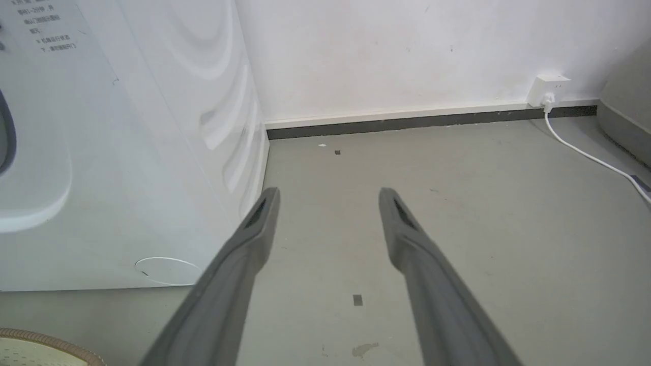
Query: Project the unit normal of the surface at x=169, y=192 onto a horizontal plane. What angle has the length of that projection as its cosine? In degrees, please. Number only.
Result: 1
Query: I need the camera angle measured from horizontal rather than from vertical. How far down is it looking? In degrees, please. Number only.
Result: 46
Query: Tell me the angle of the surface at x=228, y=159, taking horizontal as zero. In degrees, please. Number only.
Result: 89
